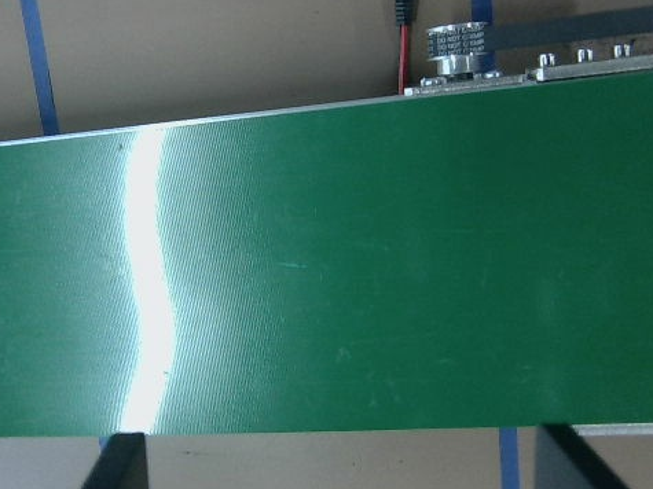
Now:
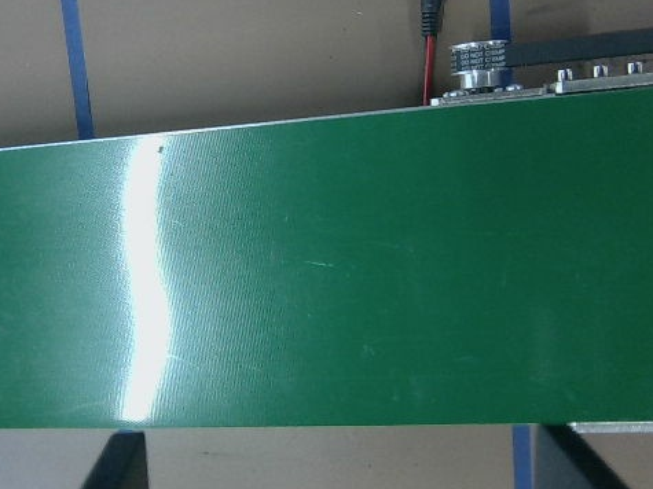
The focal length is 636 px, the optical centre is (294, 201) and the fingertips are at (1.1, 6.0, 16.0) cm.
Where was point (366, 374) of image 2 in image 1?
[343, 378]
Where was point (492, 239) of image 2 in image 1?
[472, 237]
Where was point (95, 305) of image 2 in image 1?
[63, 309]
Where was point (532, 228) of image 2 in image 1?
[514, 224]
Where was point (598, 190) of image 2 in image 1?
[583, 183]
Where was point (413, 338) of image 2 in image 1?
[390, 341]
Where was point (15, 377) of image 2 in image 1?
out of view
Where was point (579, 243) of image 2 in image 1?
[562, 240]
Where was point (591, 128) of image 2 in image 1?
[575, 117]
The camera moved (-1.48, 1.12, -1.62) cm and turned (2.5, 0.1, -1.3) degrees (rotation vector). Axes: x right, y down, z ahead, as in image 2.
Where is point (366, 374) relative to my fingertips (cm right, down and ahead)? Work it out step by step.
Same point in image 1: (343, 378)
Lens distortion: small
With the camera's turn undone = (343, 378) rotated by (-2.5, -0.1, 1.3) degrees = (338, 409)
Disparity in y = 409 − 374 = 35 px
Pixels from centre = 409 − 201 = 208 px
Depth = (focal length × move down − pixels from centre × move ahead) ÷ disparity = (636 × 1.12 − 208 × (-1.62)) ÷ 35 = (712.32 − (-336.96)) ÷ 35 = 1049.28 ÷ 35 = 30.0 cm
Right of the camera = (x − centre x) × depth ÷ focal length = (366 − 294) × 30.0 ÷ 636 = 3.4 cm
Down from the camera = (y − centre y) × depth ÷ focal length = (374 − 201) × 30.0 ÷ 636 = 8.2 cm
Offset = (right, down, depth) − fingertips = (3.4, 8.2, 30.0) − (1.1, 6.0, 16.0) = (2.3, 2.2, 14.0) cm
Between the fingers? no
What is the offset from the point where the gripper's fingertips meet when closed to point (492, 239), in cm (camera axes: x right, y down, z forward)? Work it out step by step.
Same point in image 1: (472, 237)
Lens distortion: small
With the camera's turn undone = (472, 237) rotated by (-2.5, -0.1, 1.3) degrees = (470, 269)
Disparity in y = 269 − 239 = 30 px
Pixels from centre = 269 − 201 = 68 px
Depth = (focal length × move down − pixels from centre × move ahead) ÷ disparity = (636 × 1.12 − 68 × (-1.62)) ÷ 30 = (712.32 − (-110.16)) ÷ 30 = 822.48 ÷ 30 = 27.4 cm
Right of the camera = (x − centre x) × depth ÷ focal length = (492 − 294) × 27.4 ÷ 636 = 8.5 cm
Down from the camera = (y − centre y) × depth ÷ focal length = (239 − 201) × 27.4 ÷ 636 = 1.6 cm
Offset = (right, down, depth) − fingertips = (8.5, 1.6, 27.4) − (1.1, 6.0, 16.0) = (7.4, -4.4, 11.4) cm
Between the fingers? no
